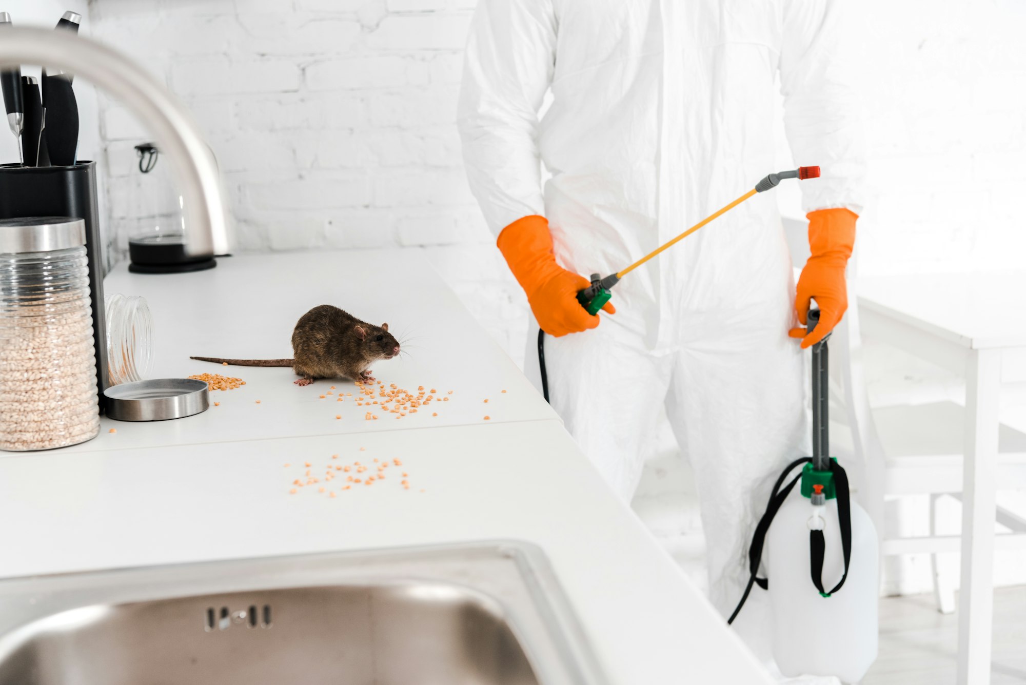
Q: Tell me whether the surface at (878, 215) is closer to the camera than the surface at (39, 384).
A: No.
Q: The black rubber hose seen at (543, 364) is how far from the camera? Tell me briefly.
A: Its depth is about 7.6 feet.
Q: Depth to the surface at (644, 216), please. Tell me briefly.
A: Roughly 7.3 feet from the viewpoint.
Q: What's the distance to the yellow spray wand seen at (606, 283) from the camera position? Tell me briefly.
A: It's 6.9 feet away.
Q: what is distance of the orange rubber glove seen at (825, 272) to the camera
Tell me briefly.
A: 7.4 feet or so.
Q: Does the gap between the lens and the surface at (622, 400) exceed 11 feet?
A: No.
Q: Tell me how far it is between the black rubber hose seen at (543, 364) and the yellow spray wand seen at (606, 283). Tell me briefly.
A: I get 0.9 feet.
